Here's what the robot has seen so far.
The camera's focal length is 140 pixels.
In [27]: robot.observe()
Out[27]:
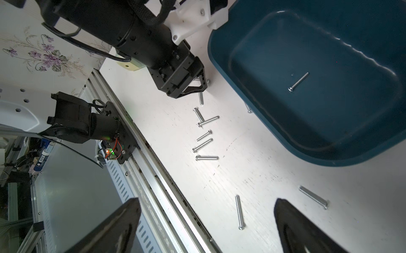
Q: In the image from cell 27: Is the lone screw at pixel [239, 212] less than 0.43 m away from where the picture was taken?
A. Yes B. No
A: A.
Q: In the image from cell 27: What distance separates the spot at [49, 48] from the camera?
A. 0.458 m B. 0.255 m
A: A.
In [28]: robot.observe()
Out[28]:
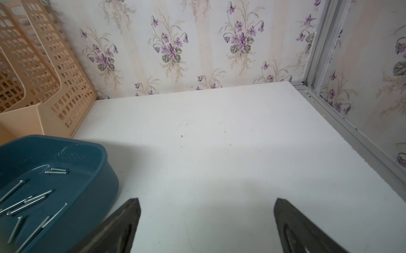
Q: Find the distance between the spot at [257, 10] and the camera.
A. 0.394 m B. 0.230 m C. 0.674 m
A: A.
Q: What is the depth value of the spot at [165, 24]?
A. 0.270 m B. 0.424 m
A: B.
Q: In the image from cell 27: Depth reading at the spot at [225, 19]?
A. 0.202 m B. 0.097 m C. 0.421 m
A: A.
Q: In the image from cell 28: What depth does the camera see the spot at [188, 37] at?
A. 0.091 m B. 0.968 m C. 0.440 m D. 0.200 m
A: C.
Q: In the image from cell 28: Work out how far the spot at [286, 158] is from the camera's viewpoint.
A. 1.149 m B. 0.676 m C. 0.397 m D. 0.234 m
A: D.
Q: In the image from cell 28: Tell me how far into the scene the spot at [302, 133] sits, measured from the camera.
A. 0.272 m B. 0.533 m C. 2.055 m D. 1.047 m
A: A.
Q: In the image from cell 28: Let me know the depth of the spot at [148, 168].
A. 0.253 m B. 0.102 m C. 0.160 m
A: A.
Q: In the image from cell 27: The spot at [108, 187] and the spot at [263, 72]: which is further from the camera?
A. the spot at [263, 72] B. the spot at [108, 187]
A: B.
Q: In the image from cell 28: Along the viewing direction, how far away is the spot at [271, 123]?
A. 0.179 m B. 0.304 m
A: B.
